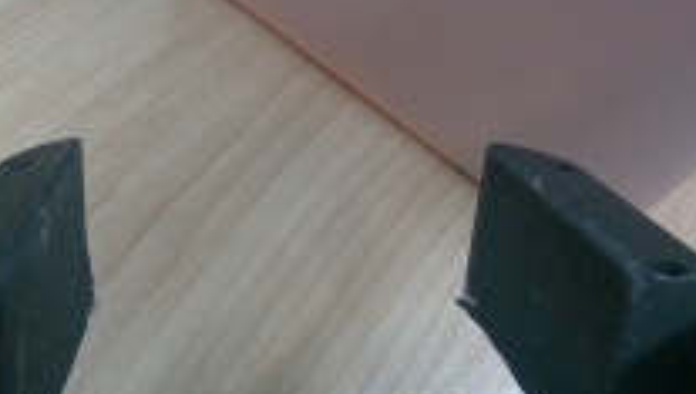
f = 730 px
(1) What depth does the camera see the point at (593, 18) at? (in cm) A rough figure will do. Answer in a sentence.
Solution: The camera is separated from the point at (593, 18) by 15 centimetres.
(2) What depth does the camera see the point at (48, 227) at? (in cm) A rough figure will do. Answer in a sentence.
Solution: The camera is separated from the point at (48, 227) by 8 centimetres.
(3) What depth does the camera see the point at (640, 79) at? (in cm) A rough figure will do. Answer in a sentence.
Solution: The camera is separated from the point at (640, 79) by 15 centimetres.
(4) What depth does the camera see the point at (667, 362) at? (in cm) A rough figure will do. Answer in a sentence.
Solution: The camera is separated from the point at (667, 362) by 8 centimetres.
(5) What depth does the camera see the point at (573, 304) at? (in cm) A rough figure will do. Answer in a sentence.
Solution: The camera is separated from the point at (573, 304) by 9 centimetres.
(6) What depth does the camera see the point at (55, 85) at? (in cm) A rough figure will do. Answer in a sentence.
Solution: The camera is separated from the point at (55, 85) by 19 centimetres.
